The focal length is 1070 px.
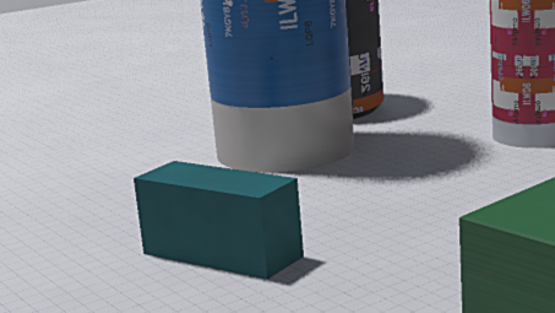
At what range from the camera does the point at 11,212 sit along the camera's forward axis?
61.2 centimetres

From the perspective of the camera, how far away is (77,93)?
889 mm

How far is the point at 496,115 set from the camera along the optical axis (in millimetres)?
659

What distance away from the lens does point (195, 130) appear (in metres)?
0.749

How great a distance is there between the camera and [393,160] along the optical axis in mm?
646

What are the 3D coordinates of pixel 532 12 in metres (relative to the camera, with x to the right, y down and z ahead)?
(0.150, -0.085, 0.622)

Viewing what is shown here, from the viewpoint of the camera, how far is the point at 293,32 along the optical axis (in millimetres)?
619

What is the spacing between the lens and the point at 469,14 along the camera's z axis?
1.107 meters

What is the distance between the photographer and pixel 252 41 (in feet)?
2.038

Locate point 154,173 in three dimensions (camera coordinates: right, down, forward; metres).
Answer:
(-0.060, 0.008, 0.526)

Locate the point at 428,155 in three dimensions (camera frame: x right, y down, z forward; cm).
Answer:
(9.2, -0.1, 65.0)

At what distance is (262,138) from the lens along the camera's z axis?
638 millimetres
